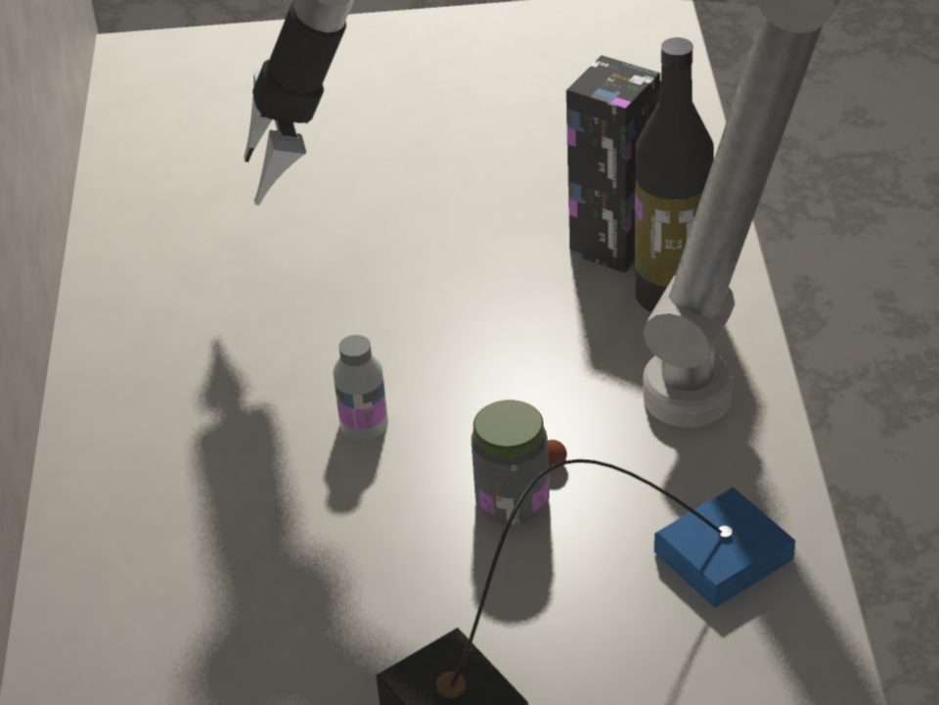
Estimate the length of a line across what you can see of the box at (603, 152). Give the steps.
True size ≈ 22.1 cm
Opposite edges: (587, 260), (617, 59)
Size in pixels = sqrt((617 - 587)^2 + (260 - 59)^2) = 203 px
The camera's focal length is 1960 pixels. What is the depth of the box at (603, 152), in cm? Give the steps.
Distance from the camera = focal length * true size / size in pixels = 1960 * 22.1 / 203 = 213.4 cm
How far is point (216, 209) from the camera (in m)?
2.176
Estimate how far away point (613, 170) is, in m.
1.975
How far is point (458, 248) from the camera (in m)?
2.103
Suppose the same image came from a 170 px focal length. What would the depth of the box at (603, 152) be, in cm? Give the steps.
Distance from the camera = focal length * true size / size in pixels = 170 * 22.1 / 203 = 18.5 cm
